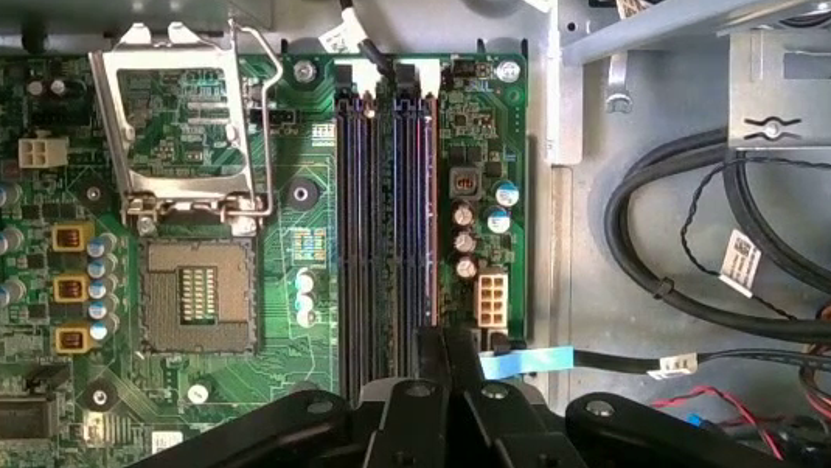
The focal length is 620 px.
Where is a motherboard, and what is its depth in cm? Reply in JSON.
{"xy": [44, 243], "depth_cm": 22.0}
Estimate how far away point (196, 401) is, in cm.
22.1
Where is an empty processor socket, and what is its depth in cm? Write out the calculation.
Pixel: (194, 296)
Opposite edges: (145, 296), (252, 296)
Span in the image = 252 - 145 = 107 px
Actual span ≈ 3.8 cm
Depth = focal length · actual span / span in the image = 620 · 3.8 / 107 = 22.0 cm
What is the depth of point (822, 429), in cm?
21.4
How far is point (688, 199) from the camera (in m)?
0.236
